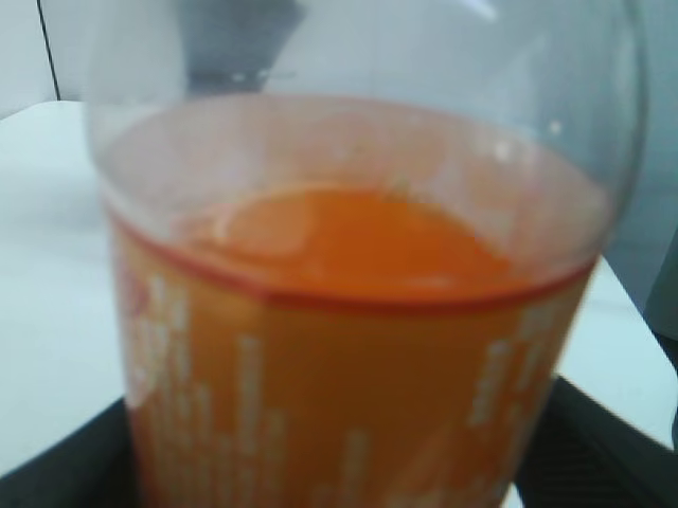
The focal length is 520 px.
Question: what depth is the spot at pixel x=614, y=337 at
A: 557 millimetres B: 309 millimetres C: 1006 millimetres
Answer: B

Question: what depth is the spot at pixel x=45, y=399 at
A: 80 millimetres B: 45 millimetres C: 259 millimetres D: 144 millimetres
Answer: C

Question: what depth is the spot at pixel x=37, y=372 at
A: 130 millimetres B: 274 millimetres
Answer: B

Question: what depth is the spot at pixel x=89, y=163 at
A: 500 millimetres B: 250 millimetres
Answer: A

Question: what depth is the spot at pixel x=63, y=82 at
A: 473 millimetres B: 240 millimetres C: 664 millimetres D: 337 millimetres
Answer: C

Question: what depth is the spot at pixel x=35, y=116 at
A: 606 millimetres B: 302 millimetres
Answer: A

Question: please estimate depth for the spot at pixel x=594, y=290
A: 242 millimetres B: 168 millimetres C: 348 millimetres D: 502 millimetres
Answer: C

